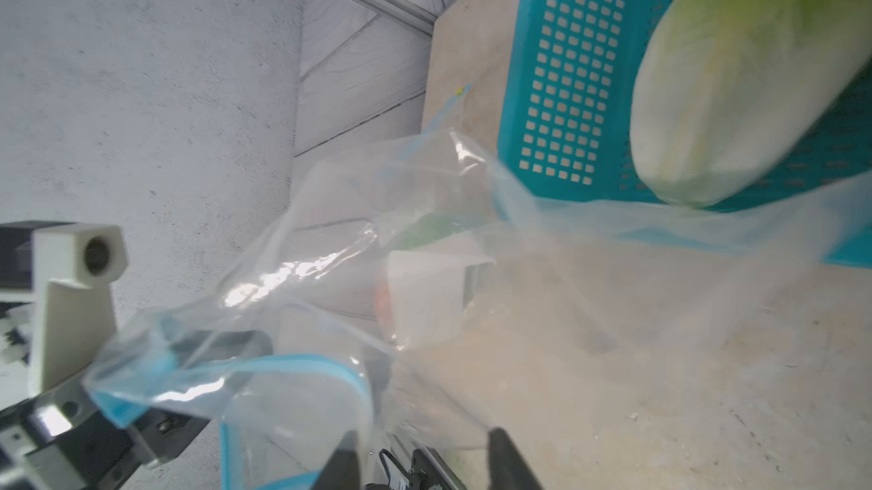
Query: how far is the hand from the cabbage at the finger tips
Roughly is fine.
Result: About 0.22 meters
